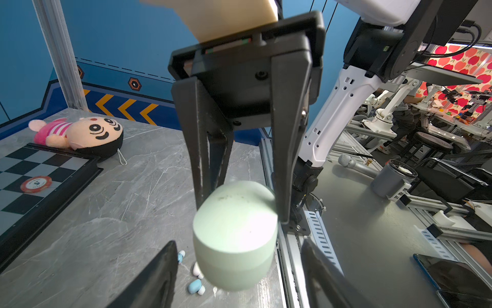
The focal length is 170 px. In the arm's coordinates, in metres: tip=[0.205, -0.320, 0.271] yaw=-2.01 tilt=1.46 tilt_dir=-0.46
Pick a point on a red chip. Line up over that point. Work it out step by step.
Red chip: at (36, 184)
Spot straight below the gripper: (238, 250)
Gap right in the picture ~ -0.345 m
Gap up in the picture ~ 0.194 m
Picture right, in the arm's axes = (cos(yaw), sin(yaw)) = (cos(-2.01), sin(-2.01)) = (-0.425, -0.905)
Picture up, in the arm's axes = (-sin(yaw), cos(yaw)) = (0.905, -0.425)
Move = gap right * picture right + gap up * picture up = -0.345 * (-0.425, -0.905) + 0.194 * (0.905, -0.425) = (0.322, 0.230) m
Target = tip + move = (0.205, -0.320) + (0.322, 0.230) = (0.527, -0.090) m
Distance to move = sqrt(0.322**2 + 0.230**2) = 0.396 m
Lined up before moving (within 0.02 m)? 0.396 >= 0.02, so no
